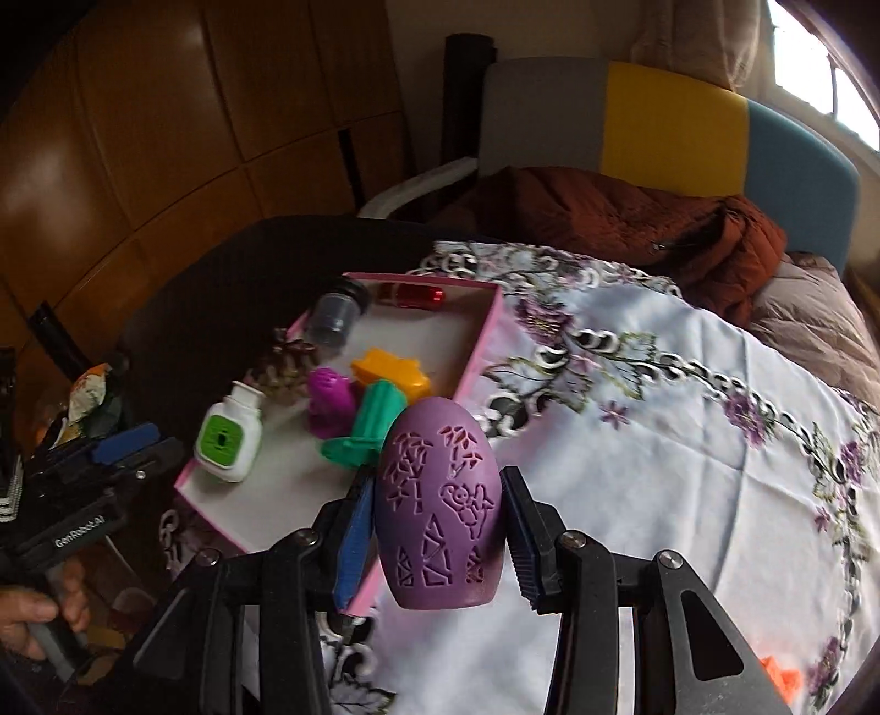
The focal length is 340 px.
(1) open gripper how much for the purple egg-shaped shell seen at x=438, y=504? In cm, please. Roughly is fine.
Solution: 4 centimetres
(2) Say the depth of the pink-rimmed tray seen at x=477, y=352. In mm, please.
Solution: 256 millimetres
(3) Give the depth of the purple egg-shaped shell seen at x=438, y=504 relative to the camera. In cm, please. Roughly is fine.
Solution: 9 centimetres
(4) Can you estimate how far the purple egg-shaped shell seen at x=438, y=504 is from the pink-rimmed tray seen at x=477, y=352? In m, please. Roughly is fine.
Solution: 0.18 metres
